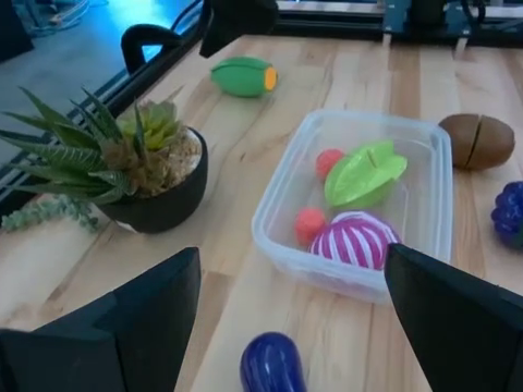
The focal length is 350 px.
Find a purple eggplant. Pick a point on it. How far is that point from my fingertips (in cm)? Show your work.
Where the fingertips would meet: at (291, 261), depth: about 11.0 cm
Purple eggplant: at (270, 359), depth: about 19.3 cm
Ahead = object depth - fingertip depth = 19.3 - 11.0 = 8.3 cm
Right of the fingertips: about -0.3 cm
Down from the fingertips: about 6.8 cm
Straight-line distance = sqrt(ahead^2 + right^2 + down^2) = sqrt(8.3^2 + (-0.3)^2 + 6.8^2) = 10.7 cm
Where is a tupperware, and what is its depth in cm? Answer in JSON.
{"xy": [415, 208], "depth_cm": 30.2}
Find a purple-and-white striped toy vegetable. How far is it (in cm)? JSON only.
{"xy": [353, 241], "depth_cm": 23.0}
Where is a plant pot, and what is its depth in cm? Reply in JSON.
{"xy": [149, 216], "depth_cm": 26.7}
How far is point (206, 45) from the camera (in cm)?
39.1
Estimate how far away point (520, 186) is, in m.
0.26
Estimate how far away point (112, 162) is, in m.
0.22
